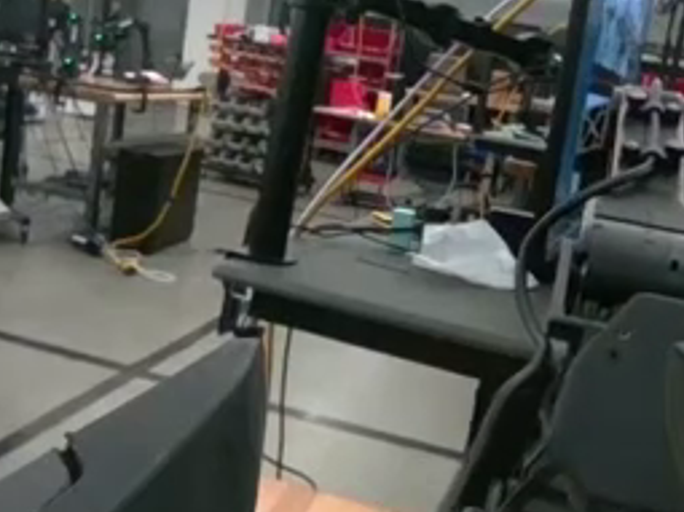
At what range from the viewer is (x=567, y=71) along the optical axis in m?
0.858

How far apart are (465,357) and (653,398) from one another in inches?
26.00

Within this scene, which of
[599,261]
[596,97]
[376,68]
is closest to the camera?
[599,261]

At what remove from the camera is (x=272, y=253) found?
3.613 feet

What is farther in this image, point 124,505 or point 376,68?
point 376,68

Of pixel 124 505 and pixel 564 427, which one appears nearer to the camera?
pixel 124 505

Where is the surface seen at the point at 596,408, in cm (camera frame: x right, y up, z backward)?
(9.0, -5.4, -30.3)

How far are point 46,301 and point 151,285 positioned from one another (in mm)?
524

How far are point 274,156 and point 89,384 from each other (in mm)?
2123

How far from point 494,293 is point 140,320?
2.717 metres

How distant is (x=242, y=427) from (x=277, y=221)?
1.002 metres

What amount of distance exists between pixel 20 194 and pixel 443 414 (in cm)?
284.2

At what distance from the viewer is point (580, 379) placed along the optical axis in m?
0.305

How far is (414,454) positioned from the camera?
286.0 centimetres

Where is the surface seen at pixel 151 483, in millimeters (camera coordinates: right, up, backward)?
(-15, -18, -70)

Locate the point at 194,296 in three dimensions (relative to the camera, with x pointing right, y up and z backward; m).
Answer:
(-0.664, -0.180, -4.010)

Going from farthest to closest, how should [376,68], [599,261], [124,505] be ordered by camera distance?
[376,68], [599,261], [124,505]

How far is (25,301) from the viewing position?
362.2cm

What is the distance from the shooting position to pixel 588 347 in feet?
1.002

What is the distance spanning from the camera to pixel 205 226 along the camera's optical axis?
503.5 cm

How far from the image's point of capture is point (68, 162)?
16.151ft

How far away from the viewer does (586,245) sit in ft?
1.240

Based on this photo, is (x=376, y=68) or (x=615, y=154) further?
(x=376, y=68)
